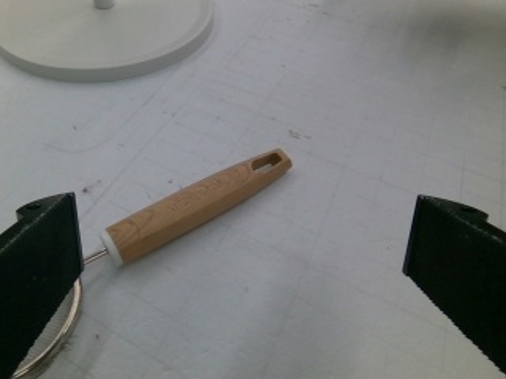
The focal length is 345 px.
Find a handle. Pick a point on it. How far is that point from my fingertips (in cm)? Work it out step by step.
Where the fingertips would meet: pixel (238, 212), depth ≈ 11.4 cm
Handle: pixel (196, 204), depth ≈ 18.6 cm
Ahead = object depth − fingertip depth = 18.6 − 11.4 = 7.2 cm
Right of the fingertips ≈ -1.6 cm
Down from the fingertips ≈ 0.1 cm
Distance = √(ahead² + right² + down²) = √(7.2² + (-1.6)² + 0.1²) = 7.4 cm
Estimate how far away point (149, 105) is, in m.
0.261
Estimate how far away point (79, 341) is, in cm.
15.7
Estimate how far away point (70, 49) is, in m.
0.286
